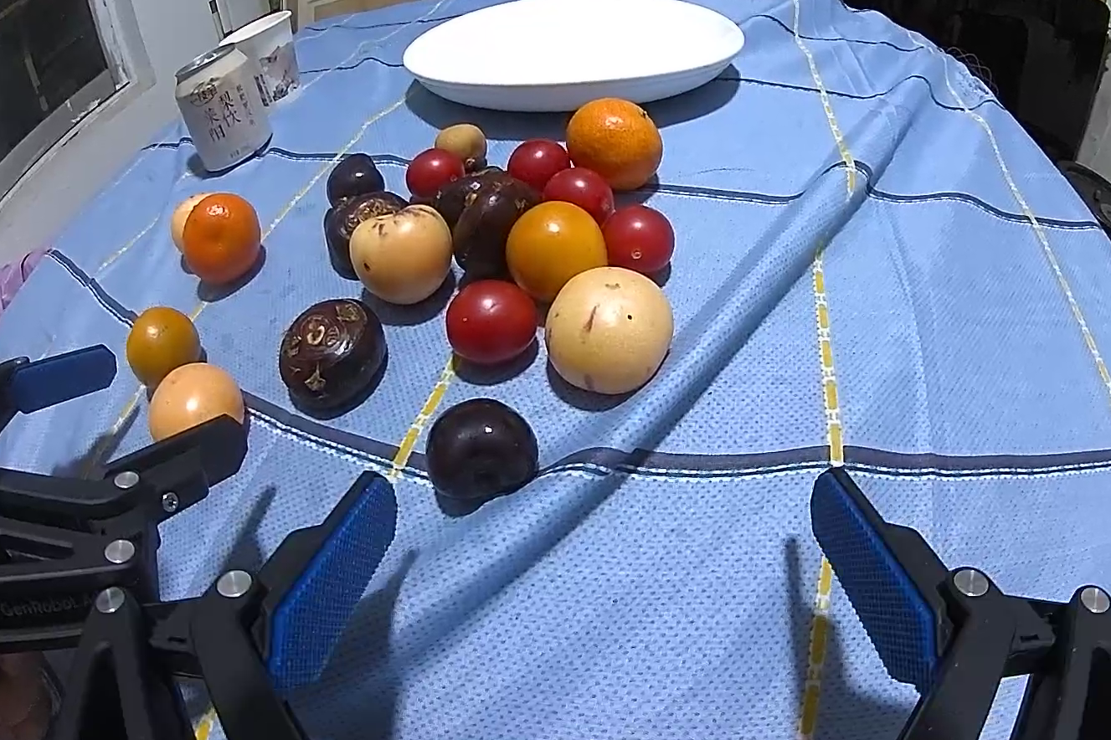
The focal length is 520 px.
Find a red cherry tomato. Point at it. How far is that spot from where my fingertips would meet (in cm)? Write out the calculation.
Where the fingertips would meet: at (609, 471), depth ≈ 12.9 cm
Red cherry tomato: at (492, 316), depth ≈ 16.7 cm
Forward = object depth - fingertip depth = 16.7 - 12.9 = 3.8 cm
Right of the fingertips ≈ -3.8 cm
Down from the fingertips ≈ -4.1 cm
Straight-line distance = √(forward² + right² + down²) = √(3.8² + (-3.8)² + (-4.1)²) = 6.8 cm
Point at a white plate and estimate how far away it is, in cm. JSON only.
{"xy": [562, 51], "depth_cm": 38.4}
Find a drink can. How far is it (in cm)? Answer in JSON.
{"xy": [218, 93], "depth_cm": 26.1}
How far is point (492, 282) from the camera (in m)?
0.17
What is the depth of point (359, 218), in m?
0.21
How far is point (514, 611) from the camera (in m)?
0.12
